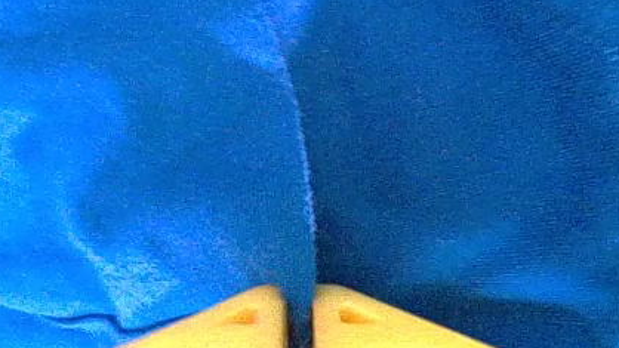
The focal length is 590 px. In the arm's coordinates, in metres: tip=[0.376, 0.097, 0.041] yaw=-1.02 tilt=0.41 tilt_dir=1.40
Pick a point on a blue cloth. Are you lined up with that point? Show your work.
Blue cloth: pixel (206, 17)
Going straight down, the gripper lands at: (318, 279)
Offset right in the image: about -0.022 m
Offset up in the image: about 0.046 m
Image right, in the arm's axes = (cos(yaw), sin(yaw)) = (cos(-1.02), sin(-1.02)) = (0.523, -0.852)
Image up, in the arm's axes = (-sin(yaw), cos(yaw)) = (0.852, 0.523)
Move = offset right * image right + offset up * image up = -0.022 * (0.523, -0.852) + 0.046 * (0.852, 0.523) = (0.028, 0.043) m
Goal = tip + move = (0.376, 0.097) + (0.028, 0.043) = (0.404, 0.140) m
Length of the move = sqrt(0.028^2 + 0.043^2) = 0.051 m
Lined up (within 0.02 m)? 0.051 >= 0.02, so no
